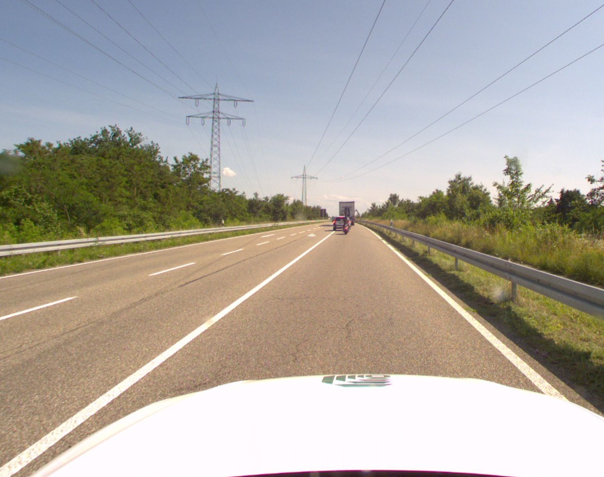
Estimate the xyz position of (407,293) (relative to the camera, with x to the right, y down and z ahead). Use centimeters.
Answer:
(202, 103, 780)

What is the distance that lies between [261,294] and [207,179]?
41843mm

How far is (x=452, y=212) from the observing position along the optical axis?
38888 mm

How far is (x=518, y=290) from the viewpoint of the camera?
719 cm

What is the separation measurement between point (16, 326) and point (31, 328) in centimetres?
35

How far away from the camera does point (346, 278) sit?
10048 mm

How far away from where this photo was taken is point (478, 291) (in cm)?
743

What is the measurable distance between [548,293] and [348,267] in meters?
7.35

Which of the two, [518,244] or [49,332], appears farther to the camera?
[518,244]

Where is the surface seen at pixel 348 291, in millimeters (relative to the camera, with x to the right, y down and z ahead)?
(943, 1025, 8273)

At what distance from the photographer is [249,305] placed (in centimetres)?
728

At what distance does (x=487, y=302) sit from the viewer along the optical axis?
670cm

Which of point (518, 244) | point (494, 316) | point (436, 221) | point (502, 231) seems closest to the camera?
point (494, 316)

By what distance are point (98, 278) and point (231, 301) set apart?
17.8 ft

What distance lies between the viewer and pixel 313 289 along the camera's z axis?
871 cm

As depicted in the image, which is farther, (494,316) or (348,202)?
(348,202)

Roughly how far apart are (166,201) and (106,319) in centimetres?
3752

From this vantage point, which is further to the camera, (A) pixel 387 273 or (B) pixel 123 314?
(A) pixel 387 273

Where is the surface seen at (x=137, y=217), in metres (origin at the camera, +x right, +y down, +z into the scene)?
(-12.04, -1.62, 33.02)

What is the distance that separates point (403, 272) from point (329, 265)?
2.62m

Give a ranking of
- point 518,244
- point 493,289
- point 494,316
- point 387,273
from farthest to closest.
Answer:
point 518,244 → point 387,273 → point 493,289 → point 494,316

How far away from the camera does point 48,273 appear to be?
12.7 meters

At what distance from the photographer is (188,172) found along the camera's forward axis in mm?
47922
